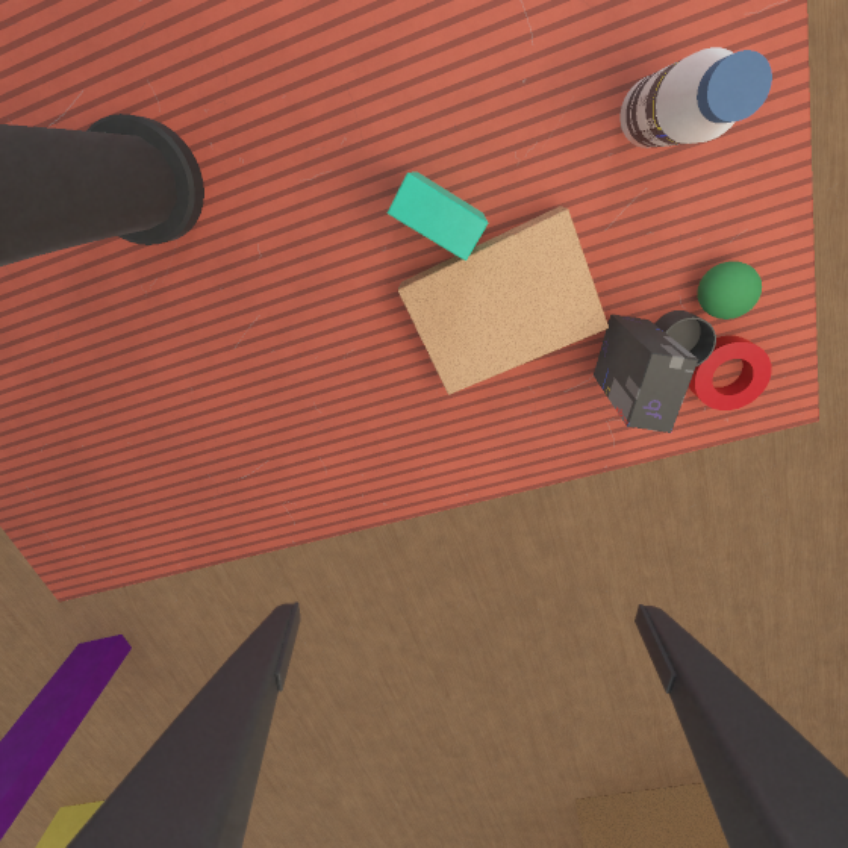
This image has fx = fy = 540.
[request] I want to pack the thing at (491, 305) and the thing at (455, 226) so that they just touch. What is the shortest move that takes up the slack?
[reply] Approximately 0.005 metres
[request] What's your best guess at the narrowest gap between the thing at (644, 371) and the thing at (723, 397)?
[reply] Approximately 0.045 metres
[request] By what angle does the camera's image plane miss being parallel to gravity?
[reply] Approximately 65 degrees
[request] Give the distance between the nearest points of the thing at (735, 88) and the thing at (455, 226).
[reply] Approximately 0.112 metres
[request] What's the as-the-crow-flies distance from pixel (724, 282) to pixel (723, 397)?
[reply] Approximately 0.103 metres
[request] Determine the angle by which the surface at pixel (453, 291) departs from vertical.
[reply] Approximately 90 degrees
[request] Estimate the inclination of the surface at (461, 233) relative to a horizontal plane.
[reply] Approximately 0 degrees
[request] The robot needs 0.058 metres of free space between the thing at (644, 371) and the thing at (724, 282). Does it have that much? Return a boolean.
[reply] False
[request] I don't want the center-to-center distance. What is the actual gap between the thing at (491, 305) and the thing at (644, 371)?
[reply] Approximately 0.009 metres
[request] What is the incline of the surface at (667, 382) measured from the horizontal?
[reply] Approximately 0 degrees
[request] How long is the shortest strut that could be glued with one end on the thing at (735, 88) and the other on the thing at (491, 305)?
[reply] Approximately 0.062 metres
